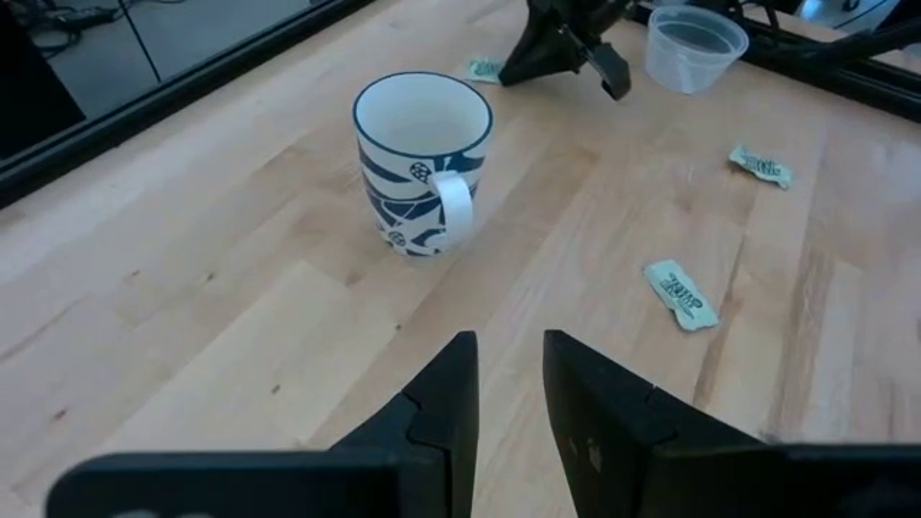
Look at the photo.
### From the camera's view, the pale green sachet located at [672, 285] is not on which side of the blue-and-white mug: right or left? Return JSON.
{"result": "left"}

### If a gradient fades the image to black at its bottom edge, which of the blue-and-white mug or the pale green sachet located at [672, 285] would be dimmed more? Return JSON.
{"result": "the pale green sachet"}

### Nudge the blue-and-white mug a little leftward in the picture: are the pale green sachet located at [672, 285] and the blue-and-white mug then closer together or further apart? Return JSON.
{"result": "further apart"}

